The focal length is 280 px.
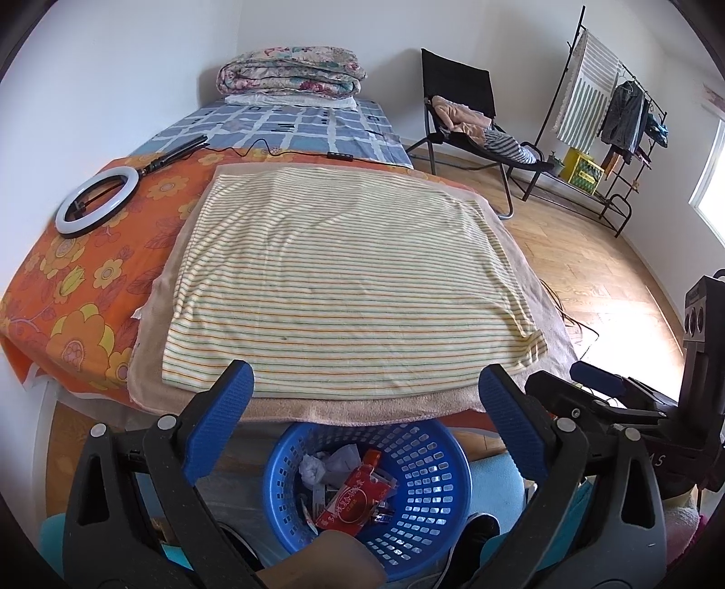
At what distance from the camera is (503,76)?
137.5 cm

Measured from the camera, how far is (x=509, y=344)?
14.18 inches

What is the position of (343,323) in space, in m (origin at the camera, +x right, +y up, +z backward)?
(-0.023, -0.044, -0.327)

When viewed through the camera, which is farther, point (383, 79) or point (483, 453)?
point (383, 79)

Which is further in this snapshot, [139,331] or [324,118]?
[324,118]

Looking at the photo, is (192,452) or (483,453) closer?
(192,452)

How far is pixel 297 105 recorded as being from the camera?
1131 mm

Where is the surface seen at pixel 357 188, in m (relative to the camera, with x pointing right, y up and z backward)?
(-0.012, 0.194, -0.534)

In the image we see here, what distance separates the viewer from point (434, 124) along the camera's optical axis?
1237 millimetres

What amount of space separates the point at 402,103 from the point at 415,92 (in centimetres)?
12.0

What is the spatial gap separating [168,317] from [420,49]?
77.38 inches

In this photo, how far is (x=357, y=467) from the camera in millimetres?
393

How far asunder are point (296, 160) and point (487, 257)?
0.485m

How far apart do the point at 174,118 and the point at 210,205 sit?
0.930 meters

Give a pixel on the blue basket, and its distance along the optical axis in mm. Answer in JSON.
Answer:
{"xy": [435, 480], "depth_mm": 323}

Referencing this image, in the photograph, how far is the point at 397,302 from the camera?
0.361m

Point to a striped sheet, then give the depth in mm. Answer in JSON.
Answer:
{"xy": [345, 281], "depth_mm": 369}

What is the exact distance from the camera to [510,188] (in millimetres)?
1723

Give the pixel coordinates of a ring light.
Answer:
(98,200)

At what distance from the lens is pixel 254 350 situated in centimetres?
28.0
